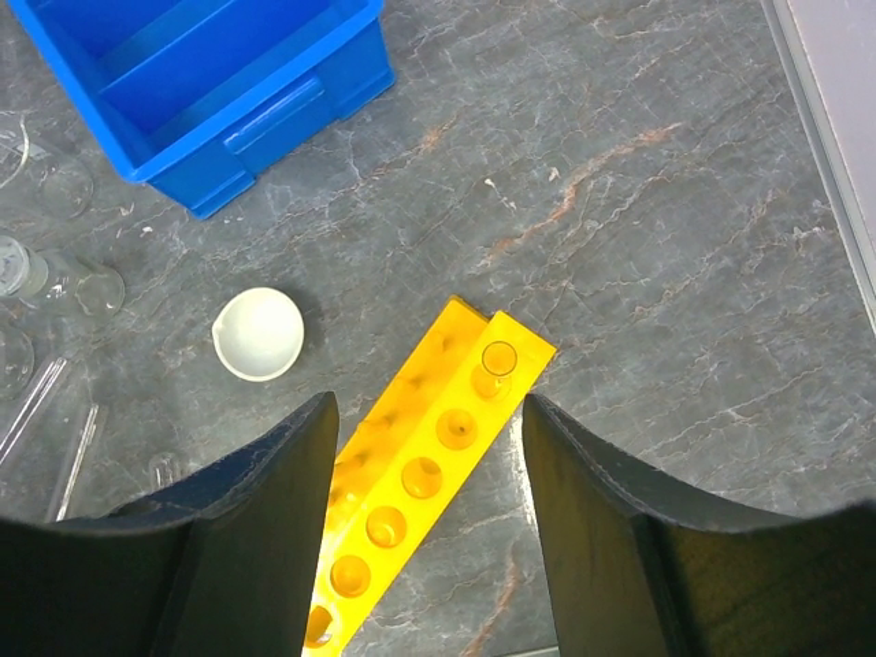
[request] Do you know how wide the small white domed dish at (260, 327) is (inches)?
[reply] About 2.5 in
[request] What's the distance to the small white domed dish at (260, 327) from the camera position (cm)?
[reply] About 38.2 cm
